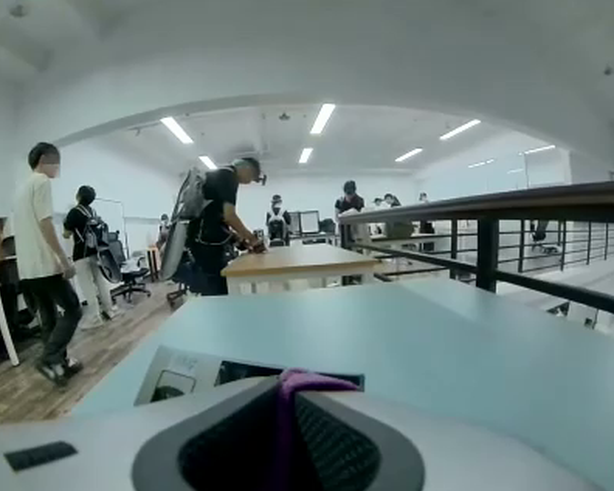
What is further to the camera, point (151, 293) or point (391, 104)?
point (151, 293)

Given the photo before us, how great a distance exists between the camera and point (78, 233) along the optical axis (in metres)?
1.940

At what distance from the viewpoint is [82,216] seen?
196.4 cm

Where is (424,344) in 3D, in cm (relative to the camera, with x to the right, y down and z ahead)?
(18.7, 15.3, 33.4)

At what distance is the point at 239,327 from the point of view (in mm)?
428

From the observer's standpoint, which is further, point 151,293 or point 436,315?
point 151,293

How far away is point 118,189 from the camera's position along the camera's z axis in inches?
144.59

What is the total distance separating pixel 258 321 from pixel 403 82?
8.877 feet

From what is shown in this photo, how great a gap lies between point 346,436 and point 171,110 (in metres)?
2.585

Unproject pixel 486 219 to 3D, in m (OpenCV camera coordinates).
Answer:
(0.551, -0.088, 0.637)

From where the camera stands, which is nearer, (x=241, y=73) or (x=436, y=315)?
(x=436, y=315)

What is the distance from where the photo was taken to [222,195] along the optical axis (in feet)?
5.063

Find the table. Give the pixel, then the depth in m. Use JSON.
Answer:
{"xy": [453, 336], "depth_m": 0.347}

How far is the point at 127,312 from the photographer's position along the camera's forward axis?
258.9 cm

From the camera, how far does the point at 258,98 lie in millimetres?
1950

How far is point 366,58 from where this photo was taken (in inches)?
78.75

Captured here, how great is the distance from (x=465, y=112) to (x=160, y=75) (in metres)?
3.335

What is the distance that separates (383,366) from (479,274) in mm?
593
